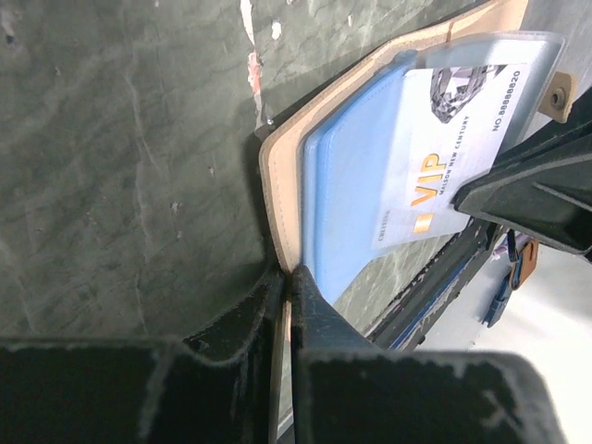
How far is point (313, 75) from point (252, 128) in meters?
0.026

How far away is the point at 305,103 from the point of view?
123 mm

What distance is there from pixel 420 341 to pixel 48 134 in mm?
364

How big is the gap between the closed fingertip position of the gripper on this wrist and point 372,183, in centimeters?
4.7

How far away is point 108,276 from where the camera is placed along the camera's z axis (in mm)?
98

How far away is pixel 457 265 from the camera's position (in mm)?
370

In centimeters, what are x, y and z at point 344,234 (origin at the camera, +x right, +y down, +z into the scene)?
(1.9, 0.5, 15.7)

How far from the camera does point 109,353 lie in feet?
0.112

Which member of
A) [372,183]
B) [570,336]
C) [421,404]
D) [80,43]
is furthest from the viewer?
[570,336]

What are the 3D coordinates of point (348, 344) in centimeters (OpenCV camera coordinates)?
(1.0, 2.4, 7.7)

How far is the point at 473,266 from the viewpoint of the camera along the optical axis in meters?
0.419

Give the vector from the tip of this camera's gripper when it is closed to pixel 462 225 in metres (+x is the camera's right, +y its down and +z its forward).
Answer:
(0.088, -0.017, 0.052)

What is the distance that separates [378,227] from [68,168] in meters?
0.129

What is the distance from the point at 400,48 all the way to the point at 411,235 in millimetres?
89

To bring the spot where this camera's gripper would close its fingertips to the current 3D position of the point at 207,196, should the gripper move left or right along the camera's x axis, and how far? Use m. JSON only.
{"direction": "left", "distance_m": 0.022}

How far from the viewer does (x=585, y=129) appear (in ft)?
0.578

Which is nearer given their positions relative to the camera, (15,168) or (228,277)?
(15,168)

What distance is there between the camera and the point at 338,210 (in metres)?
0.144

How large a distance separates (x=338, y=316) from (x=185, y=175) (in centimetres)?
5.2

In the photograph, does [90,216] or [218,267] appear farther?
[218,267]

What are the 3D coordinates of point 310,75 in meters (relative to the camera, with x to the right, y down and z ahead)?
(0.004, -0.044, 0.119)

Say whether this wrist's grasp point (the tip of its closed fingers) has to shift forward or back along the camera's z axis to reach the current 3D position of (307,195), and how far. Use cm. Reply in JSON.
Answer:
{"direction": "back", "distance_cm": 2.2}

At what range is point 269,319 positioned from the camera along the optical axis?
0.312ft

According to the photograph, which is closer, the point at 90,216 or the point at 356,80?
the point at 90,216

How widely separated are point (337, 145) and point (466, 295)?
0.423 metres

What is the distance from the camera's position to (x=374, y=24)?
13.1cm

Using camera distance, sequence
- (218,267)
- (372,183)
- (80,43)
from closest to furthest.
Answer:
(80,43), (218,267), (372,183)
